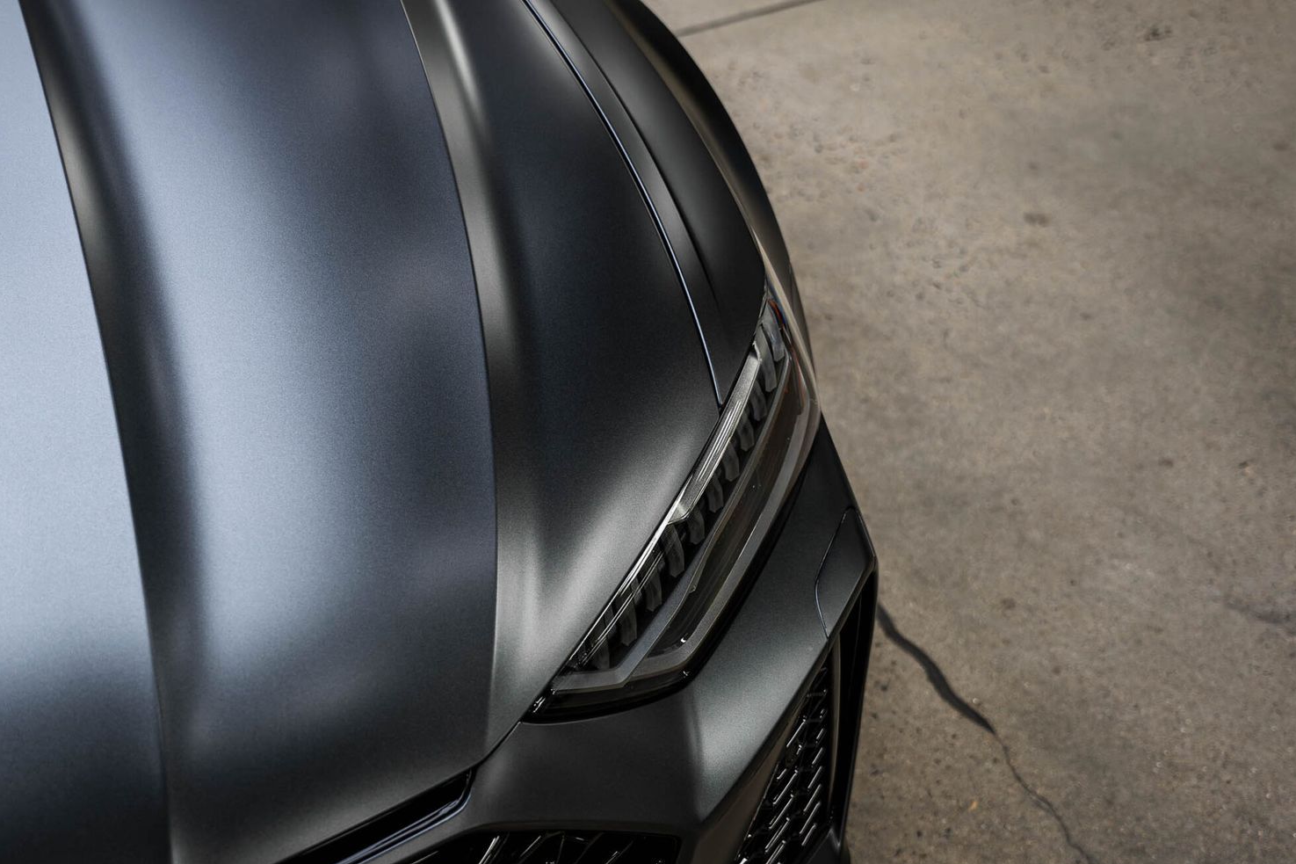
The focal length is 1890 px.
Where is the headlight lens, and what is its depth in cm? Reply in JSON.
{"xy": [700, 535], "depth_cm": 216.1}
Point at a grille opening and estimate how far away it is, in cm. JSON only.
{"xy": [798, 790], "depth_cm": 231.6}
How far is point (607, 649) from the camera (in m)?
2.069
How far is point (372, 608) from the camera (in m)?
1.952
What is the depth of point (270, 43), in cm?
239.8
